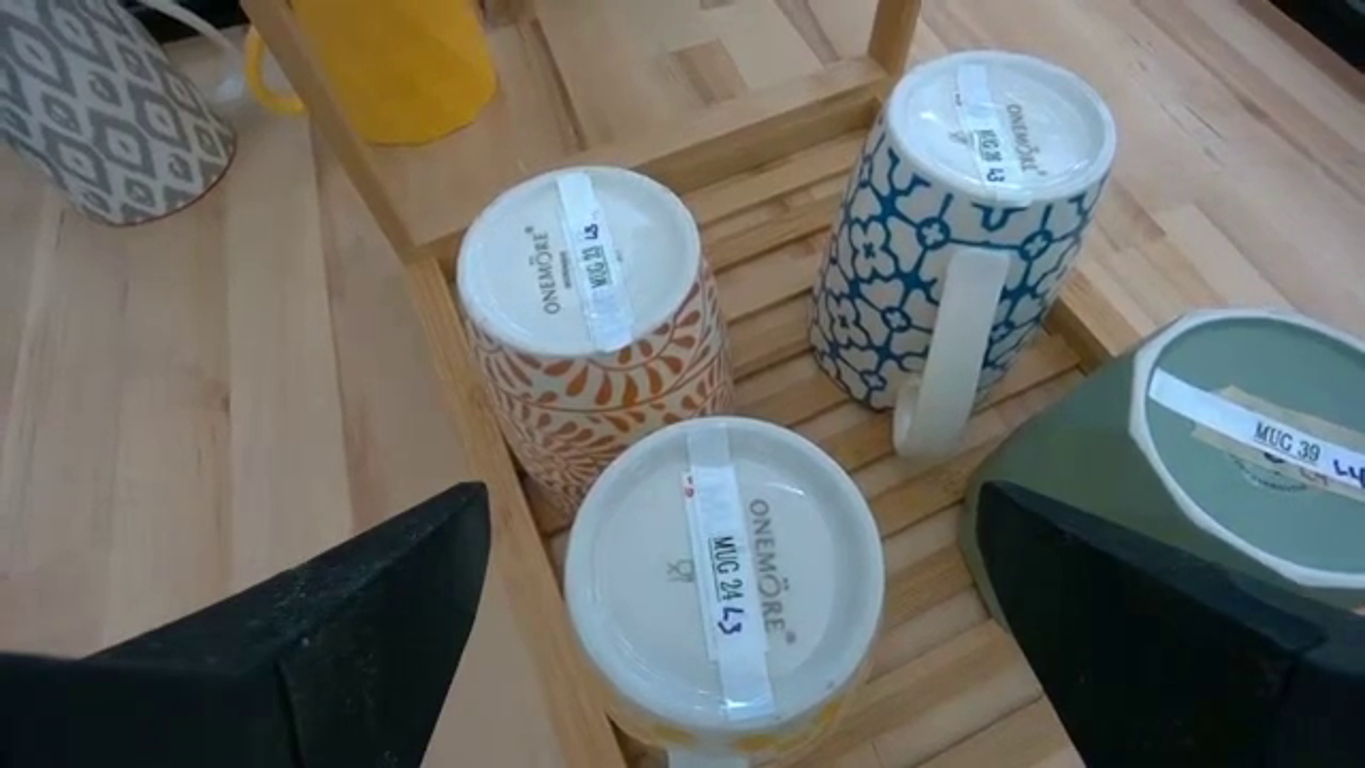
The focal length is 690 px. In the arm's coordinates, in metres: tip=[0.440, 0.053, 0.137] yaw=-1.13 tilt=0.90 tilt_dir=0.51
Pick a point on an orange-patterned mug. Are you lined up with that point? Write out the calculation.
Orange-patterned mug: pixel (585, 284)
Going straight down, the gripper lands at: (743, 565)
Gap right in the picture ≈ -0.038 m
Gap up in the picture ≈ 0.073 m
Picture right, in the arm's axes = (cos(yaw), sin(yaw)) = (cos(-1.13), sin(-1.13)) = (0.427, -0.904)
Picture up, in the arm's axes = (-sin(yaw), cos(yaw)) = (0.904, 0.427)
Move = gap right × picture right + gap up × picture up = -0.038 × (0.427, -0.904) + 0.073 × (0.904, 0.427) = (0.050, 0.066) m
Goal = tip + move = (0.440, 0.053) + (0.050, 0.066) = (0.490, 0.119) m
Distance to move = √(0.050² + 0.066²) = 0.083 m
Lined up (within 0.02 m)? 0.083 ≥ 0.02, so no
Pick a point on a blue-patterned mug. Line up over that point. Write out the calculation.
Blue-patterned mug: pixel (988, 152)
Going straight down, the gripper lands at: (743, 565)
Gap right in the picture ≈ 0.075 m
Gap up in the picture ≈ 0.118 m
Picture right, in the arm's axes = (cos(yaw), sin(yaw)) = (cos(-1.13), sin(-1.13)) = (0.427, -0.904)
Picture up, in the arm's axes = (-sin(yaw), cos(yaw)) = (0.904, 0.427)
Move = gap right × picture right + gap up × picture up = 0.075 × (0.427, -0.904) + 0.118 × (0.904, 0.427) = (0.139, -0.017) m
Goal = tip + move = (0.440, 0.053) + (0.139, -0.017) = (0.579, 0.036) m
Distance to move = √(0.139² + (-0.017)²) = 0.140 m
Lined up before moving (within 0.02 m)? 0.140 ≥ 0.02, so no
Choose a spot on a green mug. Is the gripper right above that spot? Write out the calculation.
Green mug: pixel (1201, 444)
Going straight down, the gripper lands at: (743, 565)
Gap right in the picture ≈ 0.108 m
Gap up in the picture ≈ 0.031 m
Picture right, in the arm's axes = (cos(yaw), sin(yaw)) = (cos(-1.13), sin(-1.13)) = (0.427, -0.904)
Picture up, in the arm's axes = (-sin(yaw), cos(yaw)) = (0.904, 0.427)
Move = gap right × picture right + gap up × picture up = 0.108 × (0.427, -0.904) + 0.031 × (0.904, 0.427) = (0.074, -0.084) m
Goal = tip + move = (0.440, 0.053) + (0.074, -0.084) = (0.514, -0.031) m
Distance to move = √(0.074² + (-0.084)²) = 0.112 m
Lined up (within 0.02 m)? 0.112 ≥ 0.02, so no
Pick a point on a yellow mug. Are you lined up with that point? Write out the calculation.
Yellow mug: pixel (399, 50)
Going straight down, the gripper lands at: (743, 565)
Gap right in the picture ≈ -0.152 m
Gap up in the picture ≈ 0.262 m
Picture right, in the arm's axes = (cos(yaw), sin(yaw)) = (cos(-1.13), sin(-1.13)) = (0.427, -0.904)
Picture up, in the arm's axes = (-sin(yaw), cos(yaw)) = (0.904, 0.427)
Move = gap right × picture right + gap up × picture up = -0.152 × (0.427, -0.904) + 0.262 × (0.904, 0.427) = (0.172, 0.249) m
Goal = tip + move = (0.440, 0.053) + (0.172, 0.249) = (0.612, 0.302) m
Distance to move = √(0.172² + 0.249²) = 0.303 m
Lined up (within 0.02 m)? 0.303 ≥ 0.02, so no
